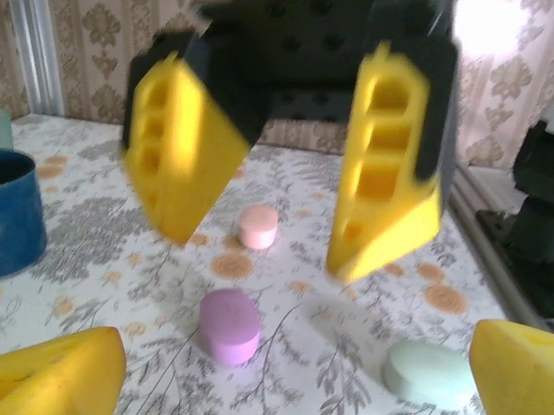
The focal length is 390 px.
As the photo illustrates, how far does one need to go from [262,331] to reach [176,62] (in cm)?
22.7

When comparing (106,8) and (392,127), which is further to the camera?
(106,8)

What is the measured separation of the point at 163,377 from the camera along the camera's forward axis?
0.264 m

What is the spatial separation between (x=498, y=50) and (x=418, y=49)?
25.46 inches

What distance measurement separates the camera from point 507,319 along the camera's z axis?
0.345m

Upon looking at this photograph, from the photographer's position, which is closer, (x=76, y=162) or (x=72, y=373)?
(x=72, y=373)

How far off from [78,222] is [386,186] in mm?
393

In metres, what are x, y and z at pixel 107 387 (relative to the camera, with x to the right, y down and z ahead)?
(-0.037, 0.039, 0.087)

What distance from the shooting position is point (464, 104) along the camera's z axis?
0.663m

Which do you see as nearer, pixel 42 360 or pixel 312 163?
pixel 42 360

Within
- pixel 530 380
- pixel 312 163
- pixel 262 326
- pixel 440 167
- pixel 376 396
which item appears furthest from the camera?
pixel 312 163

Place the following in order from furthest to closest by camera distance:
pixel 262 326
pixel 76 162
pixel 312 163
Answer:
pixel 312 163
pixel 76 162
pixel 262 326

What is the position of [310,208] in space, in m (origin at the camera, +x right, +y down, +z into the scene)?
(0.042, 0.001, 0.495)

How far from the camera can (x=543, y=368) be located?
0.068 m

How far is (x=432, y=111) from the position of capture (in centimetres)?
9.8

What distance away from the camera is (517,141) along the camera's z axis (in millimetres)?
682

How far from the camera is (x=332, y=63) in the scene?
0.477 ft

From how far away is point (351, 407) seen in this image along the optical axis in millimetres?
256

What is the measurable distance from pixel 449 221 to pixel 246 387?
35.7 centimetres

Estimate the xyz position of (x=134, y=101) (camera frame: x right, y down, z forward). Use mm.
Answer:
(-53, -39, 145)

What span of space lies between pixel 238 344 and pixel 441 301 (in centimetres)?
20.2

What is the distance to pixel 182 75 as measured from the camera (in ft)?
0.444

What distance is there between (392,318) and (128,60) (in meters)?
0.630
